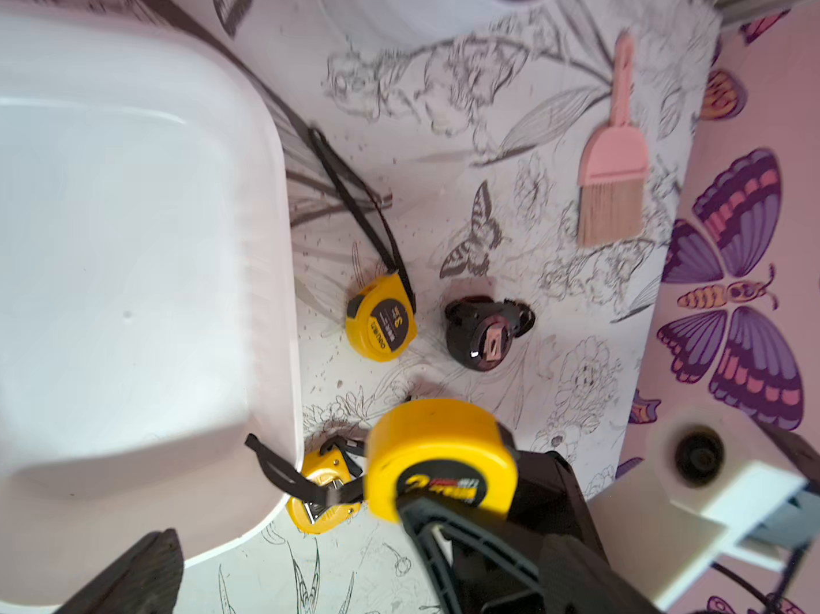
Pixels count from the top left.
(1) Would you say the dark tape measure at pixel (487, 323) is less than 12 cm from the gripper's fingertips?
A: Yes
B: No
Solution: B: No
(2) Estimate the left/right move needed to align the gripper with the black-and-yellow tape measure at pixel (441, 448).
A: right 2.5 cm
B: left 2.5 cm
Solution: A: right 2.5 cm
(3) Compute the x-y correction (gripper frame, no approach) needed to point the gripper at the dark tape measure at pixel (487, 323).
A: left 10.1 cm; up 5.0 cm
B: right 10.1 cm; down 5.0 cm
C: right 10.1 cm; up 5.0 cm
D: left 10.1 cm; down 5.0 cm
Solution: B: right 10.1 cm; down 5.0 cm
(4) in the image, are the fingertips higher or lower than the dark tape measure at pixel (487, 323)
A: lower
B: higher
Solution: A: lower
